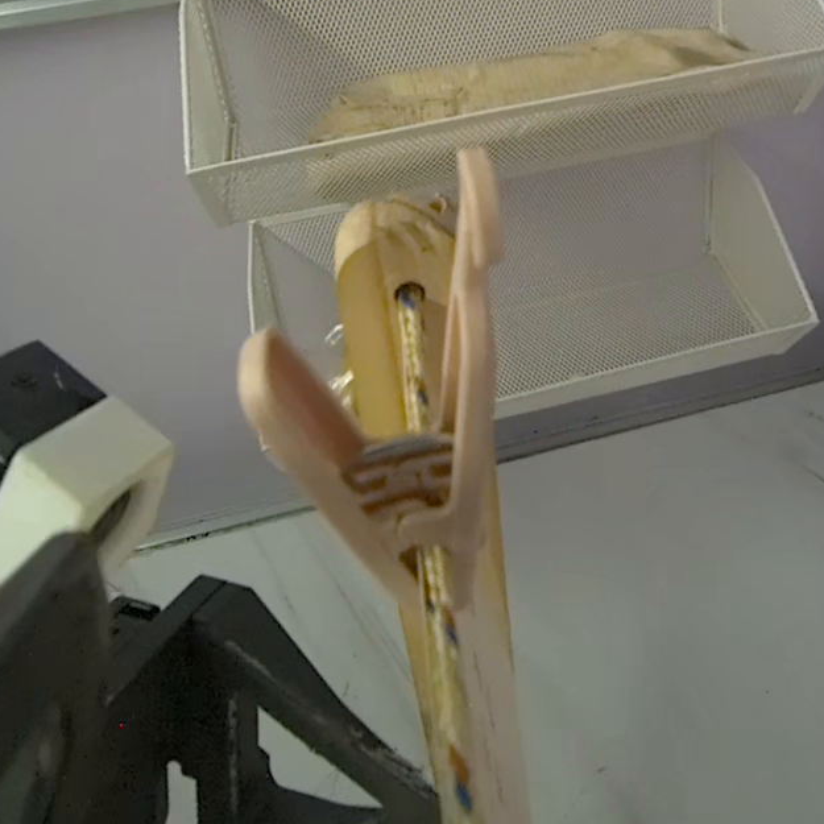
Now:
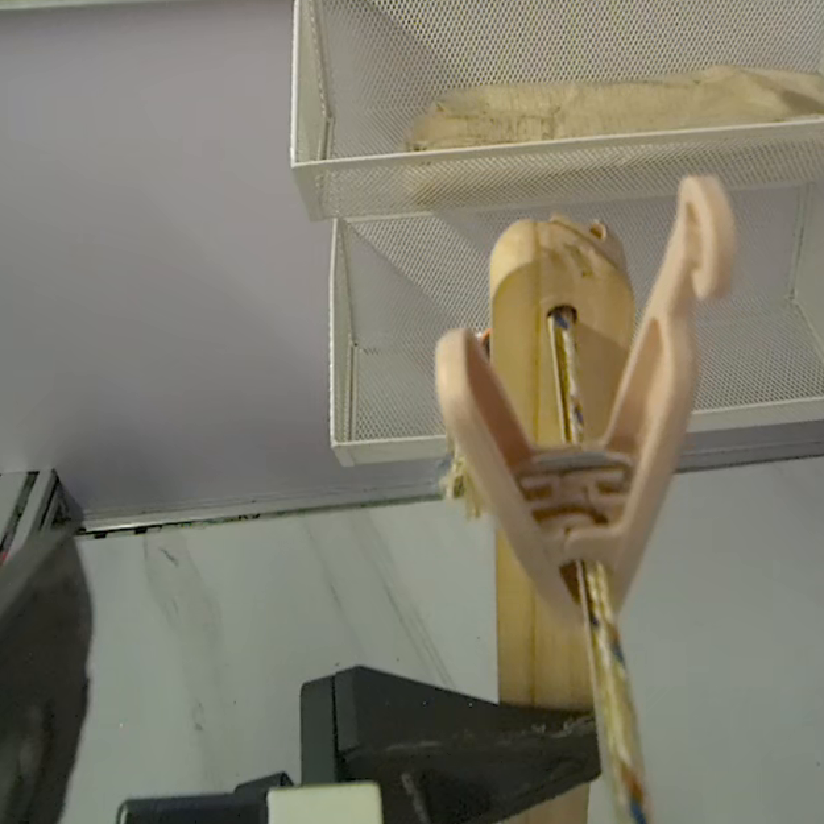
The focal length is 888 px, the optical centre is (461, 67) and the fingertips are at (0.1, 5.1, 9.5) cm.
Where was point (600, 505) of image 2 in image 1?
[433, 488]
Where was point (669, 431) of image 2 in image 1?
[472, 407]
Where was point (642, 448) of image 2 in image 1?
[456, 426]
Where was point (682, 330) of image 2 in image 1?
[477, 302]
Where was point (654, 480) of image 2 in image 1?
[470, 457]
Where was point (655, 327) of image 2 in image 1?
[456, 302]
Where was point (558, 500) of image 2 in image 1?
[392, 488]
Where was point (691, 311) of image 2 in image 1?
[482, 282]
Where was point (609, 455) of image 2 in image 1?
[440, 437]
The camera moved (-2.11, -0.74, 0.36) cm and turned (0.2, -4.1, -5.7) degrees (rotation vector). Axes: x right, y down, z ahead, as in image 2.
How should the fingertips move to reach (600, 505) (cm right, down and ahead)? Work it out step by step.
Match in image 1: (433, 488)
Lens distortion: small
Corrected for the turn = (433, 488) rotated by (-0.2, 4.1, 5.7) degrees = (455, 490)
Disparity in x = 455 − 600 = -145 px
Pixels from centre = 455 − 461 = -6 px
Depth = (focal length × move right − pixels from centre × move ahead) ÷ disparity = (888 × (-2.11) − (-6) × 0.36) ÷ (-145) = (-1873.68 − (-2.16)) ÷ (-145) = -1871.52 ÷ (-145) = 12.9 cm
Right of the camera ≈ 2.0 cm
Down from the camera ≈ 5.9 cm
Offset = (right, down, depth) − fingertips = (2.0, 5.9, 12.9) − (0.1, 5.1, 9.5) = (1.9, 0.8, 3.4) cm
If I closed now, would that point be between the fingertips? no
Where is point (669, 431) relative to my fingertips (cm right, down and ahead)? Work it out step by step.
Match in image 1: (472, 407)
Lens distortion: small
Corrected for the turn = (472, 407) rotated by (-0.2, 4.1, 5.7) degrees = (502, 414)
Disparity in x = 502 − 669 = -167 px
Pixels from centre = 502 − 461 = 41 px
Depth = (focal length × move right − pixels from centre × move ahead) ÷ disparity = (888 × (-2.11) − 41 × 0.36) ÷ (-167) = (-1873.68 − 14.76) ÷ (-167) = -1888.44 ÷ (-167) = 11.3 cm
Right of the camera ≈ 2.6 cm
Down from the camera ≈ 4.3 cm
Offset = (right, down, depth) − fingertips = (2.6, 4.3, 11.3) − (0.1, 5.1, 9.5) = (2.5, -0.8, 1.8) cm
If I closed now, would that point be between the fingertips? no
